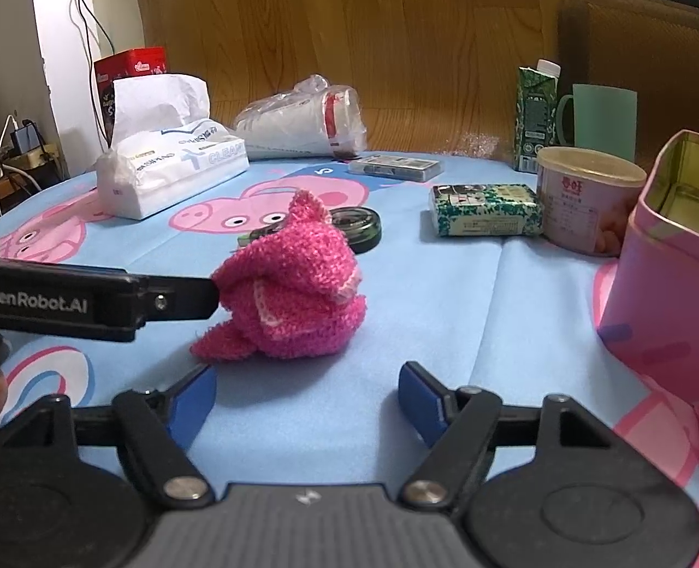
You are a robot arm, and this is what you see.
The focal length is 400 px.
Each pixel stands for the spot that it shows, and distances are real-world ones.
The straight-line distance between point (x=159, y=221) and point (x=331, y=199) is 159 millimetres.
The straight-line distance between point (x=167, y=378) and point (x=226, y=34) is 600 millimetres.
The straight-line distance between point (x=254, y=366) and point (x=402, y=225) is 162 millimetres.
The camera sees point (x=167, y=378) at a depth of 174 millimetres.
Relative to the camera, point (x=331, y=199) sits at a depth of 347 millimetres.
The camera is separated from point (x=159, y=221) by 343 millimetres.
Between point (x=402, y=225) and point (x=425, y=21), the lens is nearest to point (x=402, y=225).
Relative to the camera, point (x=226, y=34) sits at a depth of 553 millimetres.
